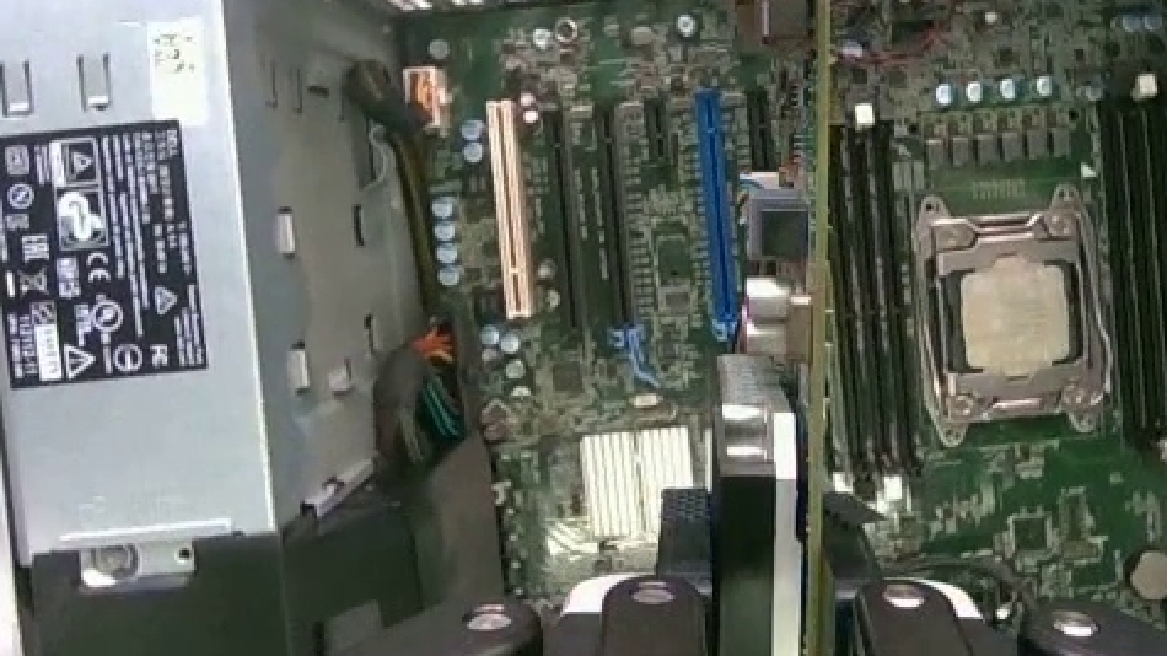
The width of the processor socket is 7.5 centimetres.
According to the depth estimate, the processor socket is 39.0 centimetres from the camera.
